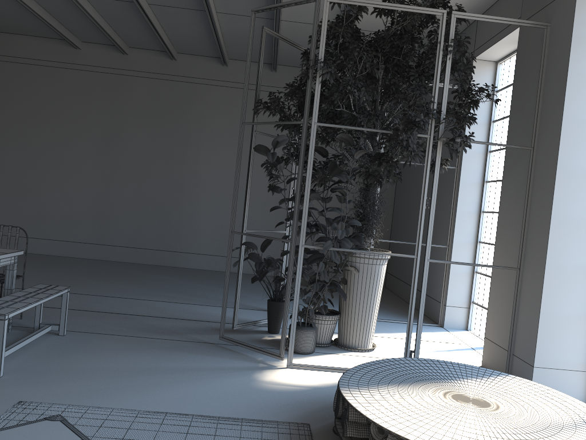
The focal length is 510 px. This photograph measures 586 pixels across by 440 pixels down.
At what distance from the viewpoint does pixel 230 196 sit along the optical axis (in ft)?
34.2

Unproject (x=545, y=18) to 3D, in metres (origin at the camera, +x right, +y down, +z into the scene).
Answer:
(2.38, -1.90, 4.79)

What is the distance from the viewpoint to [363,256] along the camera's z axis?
5368mm

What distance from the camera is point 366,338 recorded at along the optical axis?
18.1 ft

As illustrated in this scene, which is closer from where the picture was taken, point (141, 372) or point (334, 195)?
point (141, 372)

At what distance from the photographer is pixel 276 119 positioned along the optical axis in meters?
10.4

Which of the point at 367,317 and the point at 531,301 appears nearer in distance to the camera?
the point at 531,301

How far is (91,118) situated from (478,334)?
8.19 m

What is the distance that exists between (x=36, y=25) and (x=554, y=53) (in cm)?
883

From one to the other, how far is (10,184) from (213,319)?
6418 millimetres

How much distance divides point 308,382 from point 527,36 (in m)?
4.00

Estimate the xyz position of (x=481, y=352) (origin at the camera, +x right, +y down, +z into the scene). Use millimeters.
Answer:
(2219, 1559, 5972)

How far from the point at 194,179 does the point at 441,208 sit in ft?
16.7

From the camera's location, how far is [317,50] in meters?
9.18

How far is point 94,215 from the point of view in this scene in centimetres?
1028

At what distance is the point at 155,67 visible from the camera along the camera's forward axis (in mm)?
10247

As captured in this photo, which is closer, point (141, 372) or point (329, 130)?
point (141, 372)

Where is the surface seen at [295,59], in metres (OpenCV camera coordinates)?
(0.05, -3.12, 9.86)

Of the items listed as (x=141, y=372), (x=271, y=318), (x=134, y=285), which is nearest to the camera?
(x=141, y=372)

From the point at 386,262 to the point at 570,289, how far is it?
1.80m

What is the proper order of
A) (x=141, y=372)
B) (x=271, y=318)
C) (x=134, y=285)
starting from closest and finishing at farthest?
(x=141, y=372), (x=271, y=318), (x=134, y=285)

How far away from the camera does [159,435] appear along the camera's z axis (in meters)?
3.12

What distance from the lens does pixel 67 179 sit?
1023 cm
